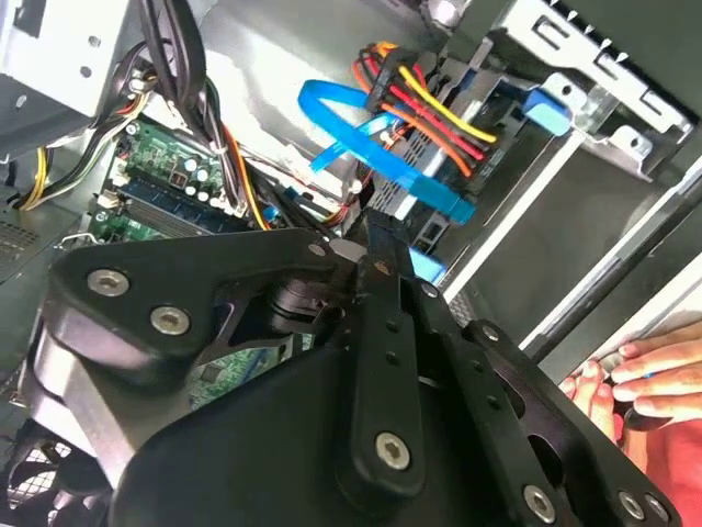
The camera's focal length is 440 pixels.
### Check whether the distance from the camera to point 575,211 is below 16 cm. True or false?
false

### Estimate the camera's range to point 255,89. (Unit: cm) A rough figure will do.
30 cm, roughly.

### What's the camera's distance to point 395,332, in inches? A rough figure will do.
Its depth is about 4 in.

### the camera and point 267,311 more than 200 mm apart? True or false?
false

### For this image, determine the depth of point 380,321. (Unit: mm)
Looks like 95 mm.

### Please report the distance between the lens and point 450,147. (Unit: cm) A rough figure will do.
Point 450,147 sits about 16 cm away.

